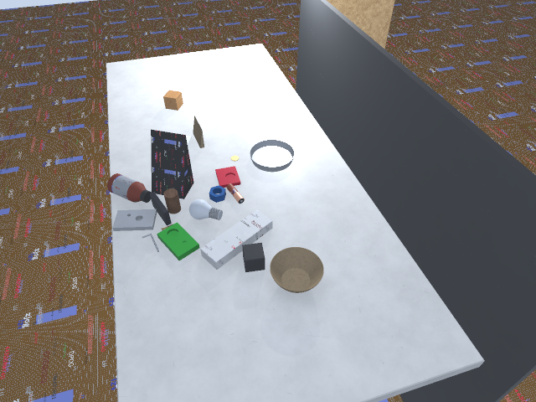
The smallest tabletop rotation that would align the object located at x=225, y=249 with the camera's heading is 45°.
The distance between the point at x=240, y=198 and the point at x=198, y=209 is 0.118 meters.
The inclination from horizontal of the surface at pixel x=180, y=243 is 2°.
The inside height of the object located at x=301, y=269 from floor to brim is 0.042 meters.
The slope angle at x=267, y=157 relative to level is 0°.
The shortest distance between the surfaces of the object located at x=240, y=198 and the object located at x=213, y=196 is 0.009 meters.
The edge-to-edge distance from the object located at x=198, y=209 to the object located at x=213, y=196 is 0.034 meters.
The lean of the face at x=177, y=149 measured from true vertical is 23°.
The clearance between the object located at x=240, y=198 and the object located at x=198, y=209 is 0.061 meters.
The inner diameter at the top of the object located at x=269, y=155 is 0.125 meters.
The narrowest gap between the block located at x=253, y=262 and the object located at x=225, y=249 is 0.013 meters.
